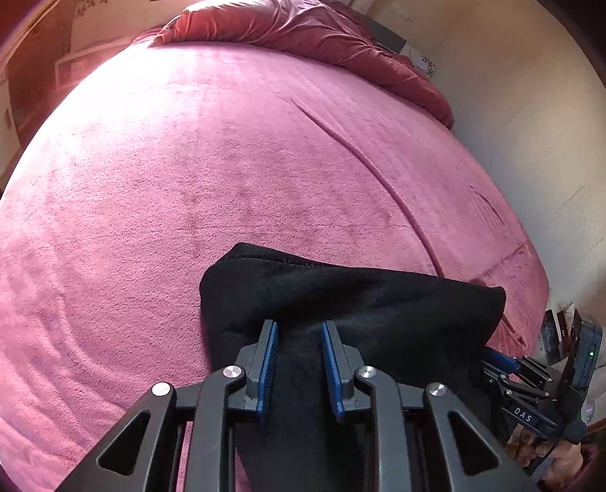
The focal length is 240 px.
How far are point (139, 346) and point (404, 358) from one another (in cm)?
17.6

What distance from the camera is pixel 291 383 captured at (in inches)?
4.34

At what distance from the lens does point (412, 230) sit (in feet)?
0.939

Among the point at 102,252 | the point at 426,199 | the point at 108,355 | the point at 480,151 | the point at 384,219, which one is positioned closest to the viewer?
the point at 108,355

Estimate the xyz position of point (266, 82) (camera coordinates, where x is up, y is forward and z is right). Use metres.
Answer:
(0.349, 0.406, -0.074)

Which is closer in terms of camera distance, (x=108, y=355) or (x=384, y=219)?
(x=108, y=355)

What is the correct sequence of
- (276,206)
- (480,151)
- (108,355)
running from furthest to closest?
(480,151) → (276,206) → (108,355)

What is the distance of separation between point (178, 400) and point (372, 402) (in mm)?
65

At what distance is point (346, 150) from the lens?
0.336 m

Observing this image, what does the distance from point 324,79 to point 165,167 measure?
606 millimetres

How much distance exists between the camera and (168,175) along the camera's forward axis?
0.197m

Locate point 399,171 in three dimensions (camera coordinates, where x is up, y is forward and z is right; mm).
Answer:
(129, 366, 164)

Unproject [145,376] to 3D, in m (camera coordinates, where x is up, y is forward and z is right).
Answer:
(-0.080, 0.105, -0.099)

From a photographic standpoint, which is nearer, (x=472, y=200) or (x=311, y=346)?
(x=311, y=346)

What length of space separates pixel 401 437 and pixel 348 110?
554 millimetres

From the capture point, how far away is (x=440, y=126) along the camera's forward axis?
968 mm

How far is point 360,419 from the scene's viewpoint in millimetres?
62

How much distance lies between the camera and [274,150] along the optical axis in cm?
26.9

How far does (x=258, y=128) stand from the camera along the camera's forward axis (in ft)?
0.941

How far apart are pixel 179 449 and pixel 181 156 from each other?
0.252m

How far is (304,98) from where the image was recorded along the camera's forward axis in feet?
1.339

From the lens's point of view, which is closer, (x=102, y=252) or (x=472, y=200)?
(x=102, y=252)

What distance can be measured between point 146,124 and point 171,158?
0.299 ft
